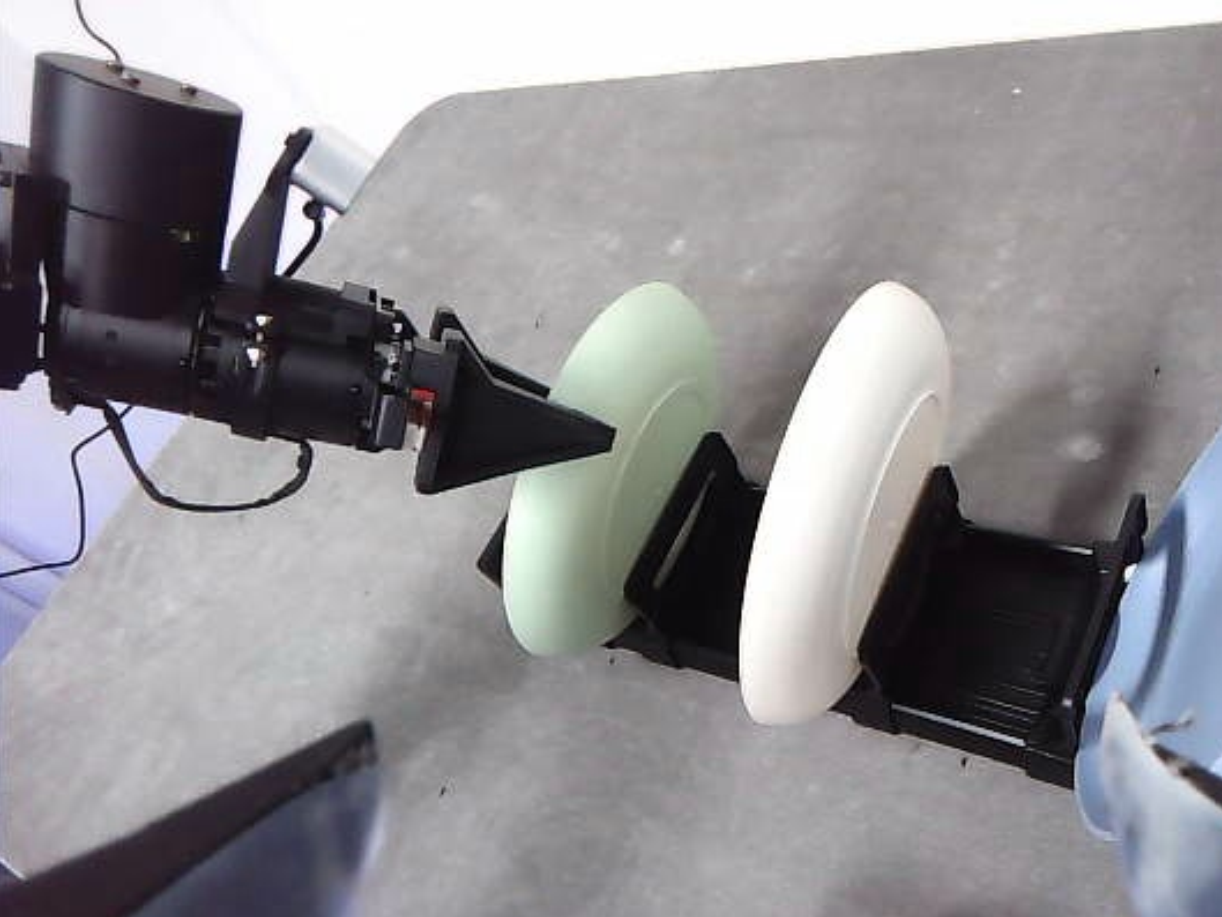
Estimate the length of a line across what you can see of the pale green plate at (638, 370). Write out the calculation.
True size: about 18.8 cm
Edge pixels: (531, 649), (681, 291)
Apparent size = sqrt((681 - 531)^2 + (649 - 291)^2) = 388 px
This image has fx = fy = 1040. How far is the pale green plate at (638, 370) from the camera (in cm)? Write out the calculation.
Distance = focal length * true size / apparent size = 1040 * 18.8 / 388 = 50.4 cm
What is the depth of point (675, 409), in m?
0.51
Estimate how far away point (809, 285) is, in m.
0.70
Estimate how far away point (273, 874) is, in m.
0.10
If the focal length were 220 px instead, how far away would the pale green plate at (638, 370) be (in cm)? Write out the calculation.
Distance = focal length * true size / apparent size = 220 * 18.8 / 388 = 10.7 cm
